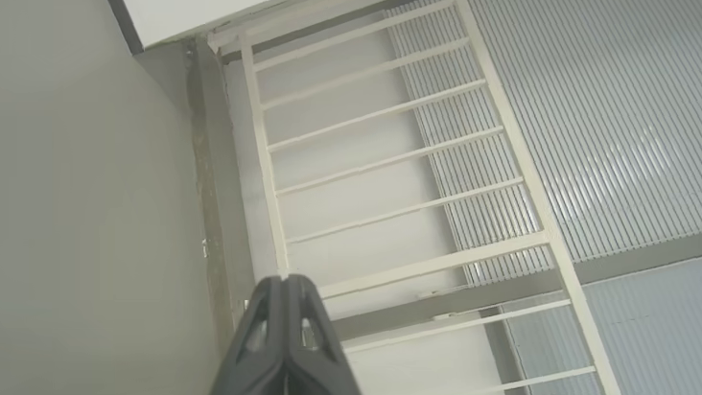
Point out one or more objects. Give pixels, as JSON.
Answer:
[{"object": "ribbed grey wall", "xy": [690, 82]}]

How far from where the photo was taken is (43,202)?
0.755 m

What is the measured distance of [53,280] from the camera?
72.0 cm

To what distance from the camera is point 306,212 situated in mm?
1440

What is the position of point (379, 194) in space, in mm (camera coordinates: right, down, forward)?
(83, -8, 1414)

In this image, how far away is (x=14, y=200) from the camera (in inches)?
27.30

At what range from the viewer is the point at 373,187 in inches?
56.05

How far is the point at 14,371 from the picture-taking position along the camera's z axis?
601 mm

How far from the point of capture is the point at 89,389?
0.729 metres

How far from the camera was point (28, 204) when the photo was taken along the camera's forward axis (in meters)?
0.719

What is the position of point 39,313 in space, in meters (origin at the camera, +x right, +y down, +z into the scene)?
(-0.487, 0.183, 0.675)
